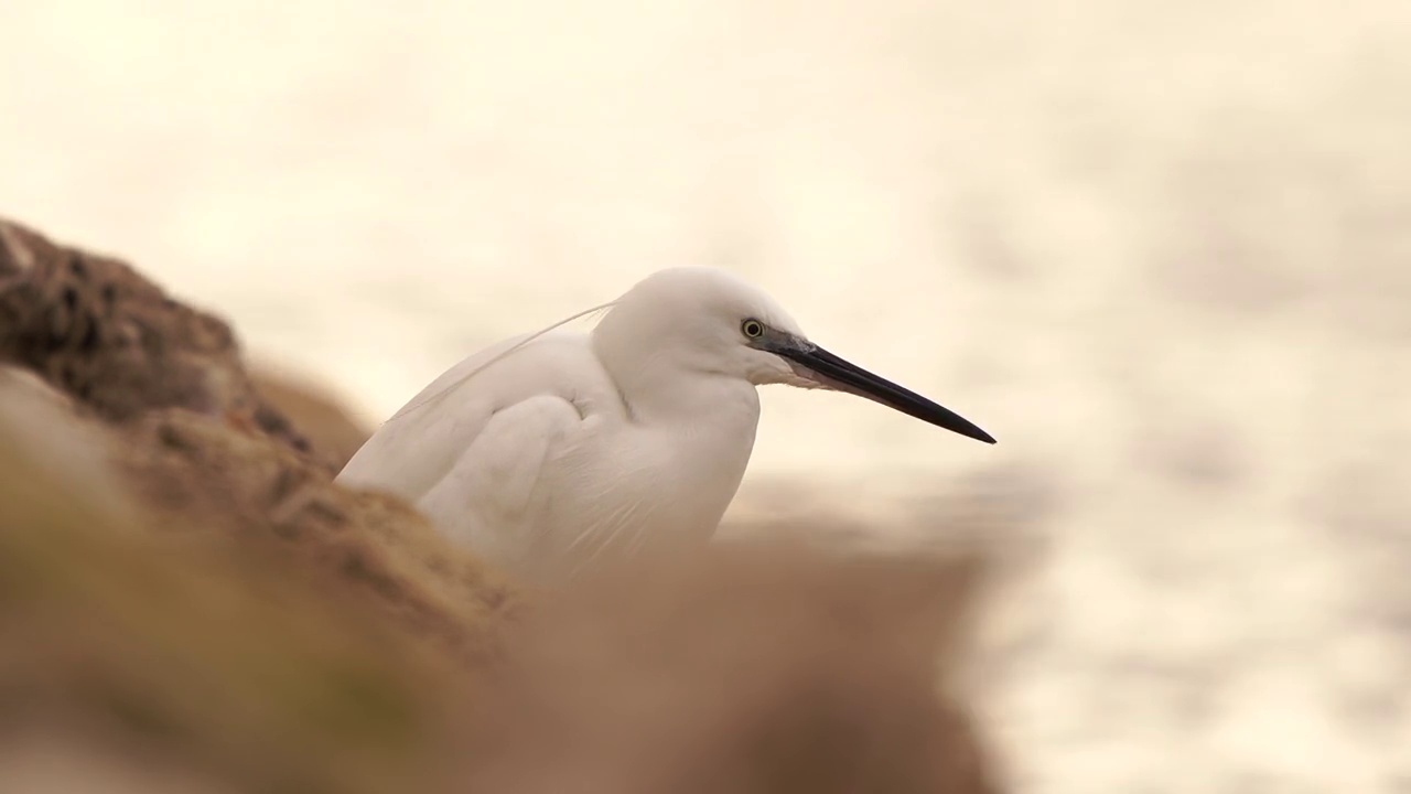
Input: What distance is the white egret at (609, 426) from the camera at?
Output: Roughly 99.8 centimetres.
